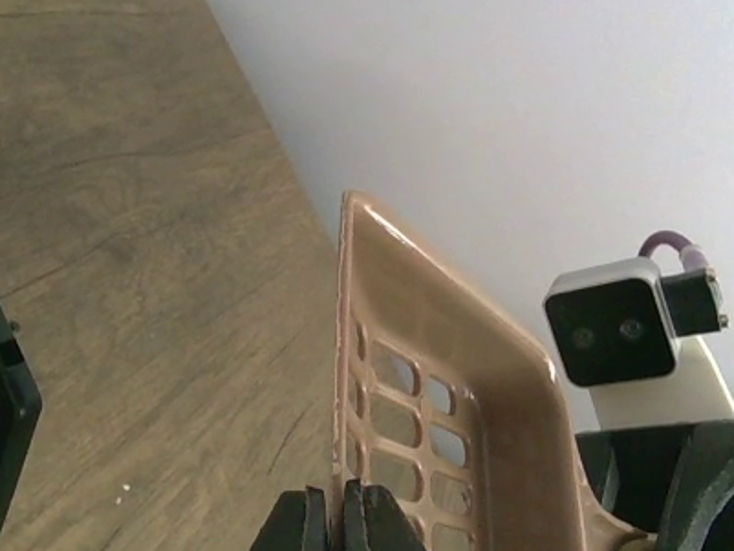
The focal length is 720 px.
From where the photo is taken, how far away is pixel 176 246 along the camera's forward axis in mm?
413

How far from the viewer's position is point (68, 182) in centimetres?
35.1

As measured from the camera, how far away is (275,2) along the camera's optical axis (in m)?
0.60

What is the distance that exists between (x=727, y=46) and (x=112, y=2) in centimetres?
43.8

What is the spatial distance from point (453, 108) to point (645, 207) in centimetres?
17.6

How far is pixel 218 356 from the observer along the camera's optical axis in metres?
0.41

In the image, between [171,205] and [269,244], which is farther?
[269,244]

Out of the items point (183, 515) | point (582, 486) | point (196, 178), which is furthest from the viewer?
point (196, 178)

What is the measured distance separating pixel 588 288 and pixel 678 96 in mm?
351

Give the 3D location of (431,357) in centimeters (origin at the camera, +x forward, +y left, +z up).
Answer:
(15.5, -1.4, -1.8)

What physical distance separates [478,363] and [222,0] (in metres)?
0.54

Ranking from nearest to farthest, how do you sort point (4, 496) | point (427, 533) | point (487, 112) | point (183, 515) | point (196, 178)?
point (427, 533), point (4, 496), point (183, 515), point (196, 178), point (487, 112)

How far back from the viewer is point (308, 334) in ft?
1.70

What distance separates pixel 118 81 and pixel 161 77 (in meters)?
0.05

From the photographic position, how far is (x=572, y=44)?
1.846ft

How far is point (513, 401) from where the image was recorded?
16.8 centimetres

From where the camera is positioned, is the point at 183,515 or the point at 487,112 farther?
the point at 487,112

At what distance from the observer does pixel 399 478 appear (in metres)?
0.14

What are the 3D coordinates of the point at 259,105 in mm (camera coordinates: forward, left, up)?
(584, 89, 140)

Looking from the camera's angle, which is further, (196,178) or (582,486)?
(196,178)

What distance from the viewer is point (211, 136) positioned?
49.4 cm

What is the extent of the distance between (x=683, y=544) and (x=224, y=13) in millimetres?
558

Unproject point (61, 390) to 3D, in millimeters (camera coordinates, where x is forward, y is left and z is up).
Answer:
(302, 132, -50)
